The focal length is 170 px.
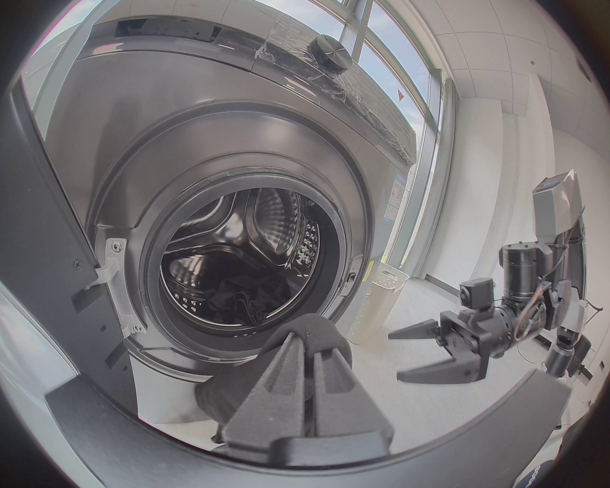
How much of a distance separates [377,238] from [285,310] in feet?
0.87

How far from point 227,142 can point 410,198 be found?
81.13 inches

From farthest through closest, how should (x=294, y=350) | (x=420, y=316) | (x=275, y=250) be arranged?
1. (x=420, y=316)
2. (x=275, y=250)
3. (x=294, y=350)

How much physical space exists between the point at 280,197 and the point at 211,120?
0.40 metres

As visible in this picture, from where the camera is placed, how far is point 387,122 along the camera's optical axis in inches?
9.01

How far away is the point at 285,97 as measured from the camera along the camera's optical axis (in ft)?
0.47

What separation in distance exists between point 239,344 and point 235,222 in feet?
1.04

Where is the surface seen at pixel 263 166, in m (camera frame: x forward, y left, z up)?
(0.171, 0.046, 0.087)

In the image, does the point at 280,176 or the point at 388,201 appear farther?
the point at 388,201

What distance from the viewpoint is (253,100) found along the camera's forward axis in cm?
13.0

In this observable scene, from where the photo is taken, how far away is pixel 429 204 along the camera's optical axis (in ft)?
5.45

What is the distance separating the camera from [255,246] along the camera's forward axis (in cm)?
51.6

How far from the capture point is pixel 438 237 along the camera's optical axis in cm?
173.7

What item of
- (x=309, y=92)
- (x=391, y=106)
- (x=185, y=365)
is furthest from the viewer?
(x=391, y=106)

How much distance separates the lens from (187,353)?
19.1 cm

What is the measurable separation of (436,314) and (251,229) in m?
1.62

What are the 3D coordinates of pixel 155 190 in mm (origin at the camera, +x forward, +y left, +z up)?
(120, 142, 51)

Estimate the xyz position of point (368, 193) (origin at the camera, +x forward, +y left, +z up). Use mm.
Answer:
(274, -113, 89)

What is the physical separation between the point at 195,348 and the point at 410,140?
573 mm

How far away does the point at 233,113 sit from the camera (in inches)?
5.10

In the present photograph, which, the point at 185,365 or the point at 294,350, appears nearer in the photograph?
the point at 294,350

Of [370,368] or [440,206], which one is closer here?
[370,368]

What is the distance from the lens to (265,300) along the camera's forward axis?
1.357 feet
